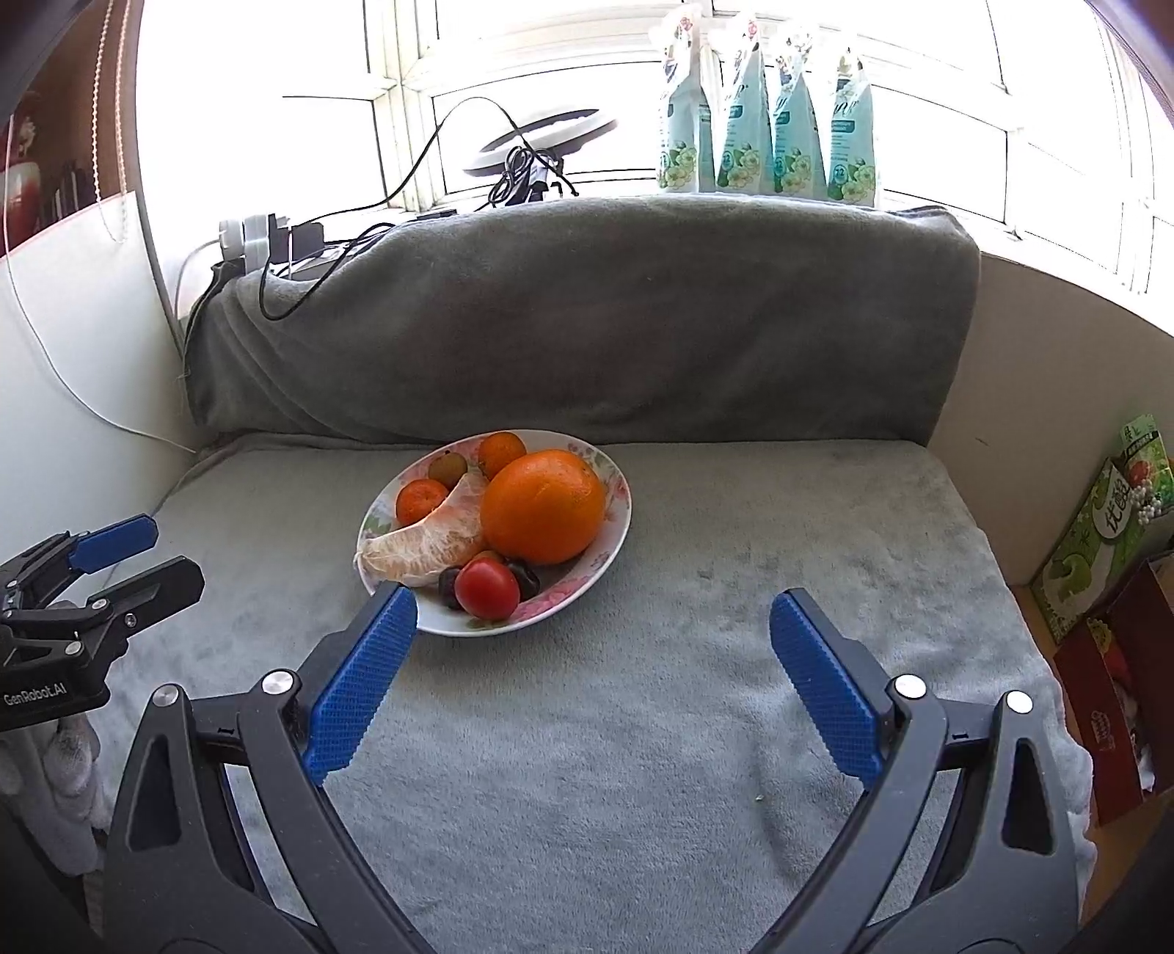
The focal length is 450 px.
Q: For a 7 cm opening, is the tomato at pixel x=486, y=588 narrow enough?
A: Yes
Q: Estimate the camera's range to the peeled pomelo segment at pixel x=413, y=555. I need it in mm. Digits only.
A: 240
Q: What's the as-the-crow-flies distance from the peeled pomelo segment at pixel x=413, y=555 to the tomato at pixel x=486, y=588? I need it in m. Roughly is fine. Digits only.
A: 0.06
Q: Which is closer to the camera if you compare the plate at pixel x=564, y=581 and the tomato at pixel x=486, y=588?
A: tomato
